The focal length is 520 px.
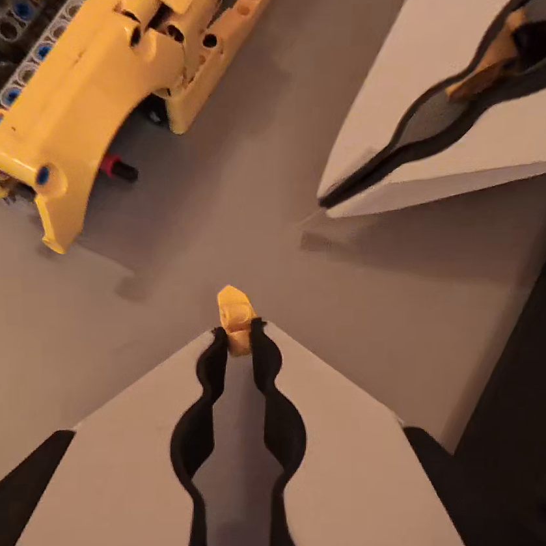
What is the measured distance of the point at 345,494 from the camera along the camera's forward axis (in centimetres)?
7.6

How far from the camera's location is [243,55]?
0.712 ft

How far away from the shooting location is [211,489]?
0.15 metres

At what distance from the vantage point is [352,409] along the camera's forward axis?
98 millimetres

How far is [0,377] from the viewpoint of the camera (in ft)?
0.54

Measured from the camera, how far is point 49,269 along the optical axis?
0.18 m

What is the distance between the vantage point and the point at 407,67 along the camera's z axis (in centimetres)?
14.1

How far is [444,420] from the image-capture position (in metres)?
0.17

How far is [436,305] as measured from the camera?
183mm
